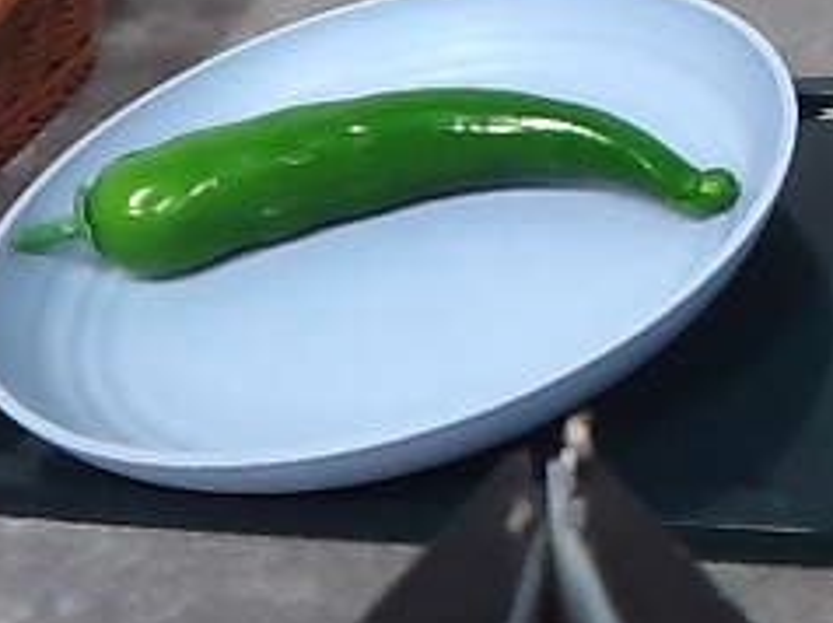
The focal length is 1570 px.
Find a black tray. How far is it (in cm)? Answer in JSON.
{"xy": [796, 432], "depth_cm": 30.9}
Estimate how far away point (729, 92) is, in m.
0.39
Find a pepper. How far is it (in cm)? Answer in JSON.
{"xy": [215, 194], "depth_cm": 38.7}
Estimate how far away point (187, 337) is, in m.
0.38
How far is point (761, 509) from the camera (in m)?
0.29
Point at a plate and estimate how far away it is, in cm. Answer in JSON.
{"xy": [407, 337], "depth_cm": 35.8}
